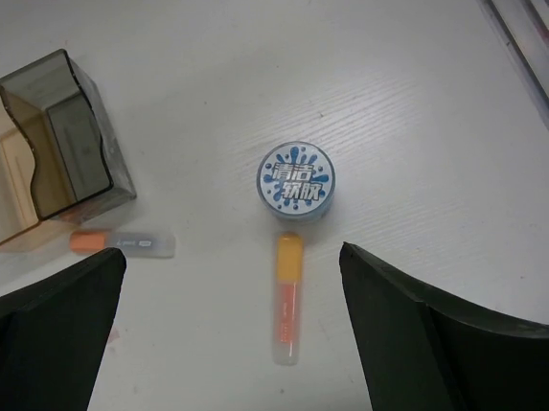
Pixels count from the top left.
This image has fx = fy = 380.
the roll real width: 2.5 inches
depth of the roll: 12.1 inches
